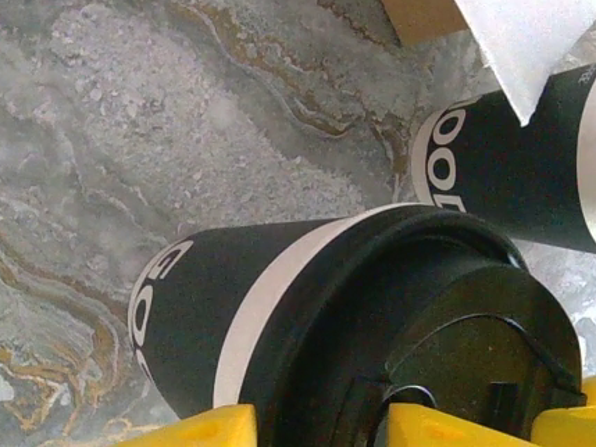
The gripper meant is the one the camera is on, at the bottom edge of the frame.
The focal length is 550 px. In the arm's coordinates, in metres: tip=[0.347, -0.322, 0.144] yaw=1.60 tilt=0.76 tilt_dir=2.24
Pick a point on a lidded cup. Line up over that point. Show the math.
Lidded cup: at (418, 356)
Where the gripper would land: (321, 436)
Error right in the image ≈ 0.018 m
Error up in the image ≈ 0.011 m
Image right, in the arm's axes = (cos(yaw), sin(yaw)) = (cos(1.60), sin(1.60)) = (-0.029, 1.000)
Image up, in the arm's axes = (-sin(yaw), cos(yaw)) = (-1.000, -0.029)
Move = error right * image right + error up * image up = 0.018 * (-0.029, 1.000) + 0.011 * (-1.000, -0.029) = (-0.012, 0.018) m
Target = tip + move = (0.347, -0.322) + (-0.012, 0.018) = (0.335, -0.304) m
Distance to move = sqrt((-0.012)^2 + 0.018^2) = 0.022 m
Lined up already (within 0.02 m)? 0.022 >= 0.02, so no
